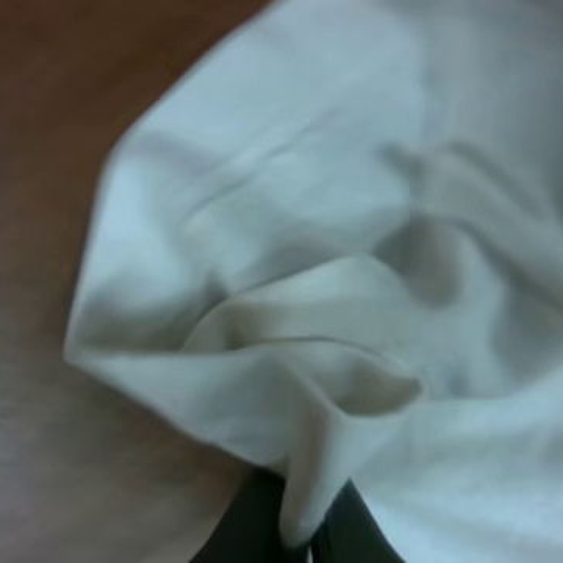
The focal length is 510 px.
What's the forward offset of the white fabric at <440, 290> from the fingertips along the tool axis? Approx. 19 millimetres.
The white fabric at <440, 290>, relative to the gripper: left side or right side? Right.
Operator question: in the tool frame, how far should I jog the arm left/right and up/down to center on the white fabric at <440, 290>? Right: 27 millimetres; up: 28 millimetres.
